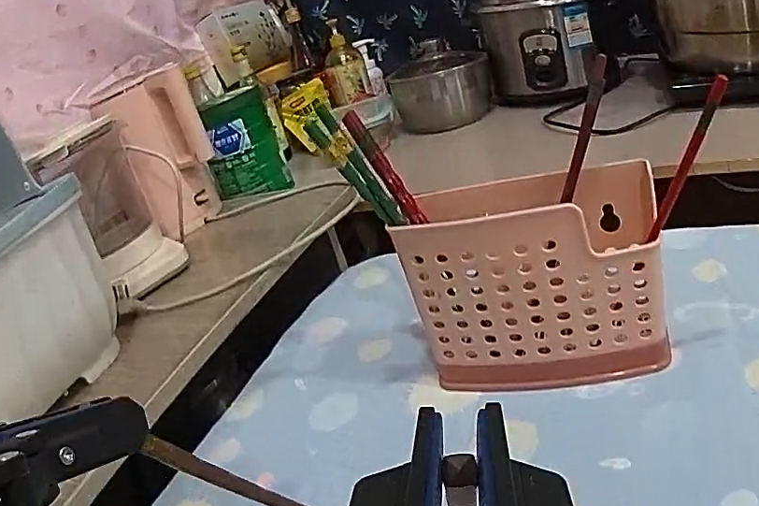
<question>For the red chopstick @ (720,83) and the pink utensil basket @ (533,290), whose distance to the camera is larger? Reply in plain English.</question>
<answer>Seen from the camera, of the red chopstick @ (720,83) and the pink utensil basket @ (533,290) the further one is the pink utensil basket.</answer>
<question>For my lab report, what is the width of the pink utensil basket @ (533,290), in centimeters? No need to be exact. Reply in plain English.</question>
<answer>From the image, the width of the pink utensil basket @ (533,290) is estimated at 18 cm.</answer>
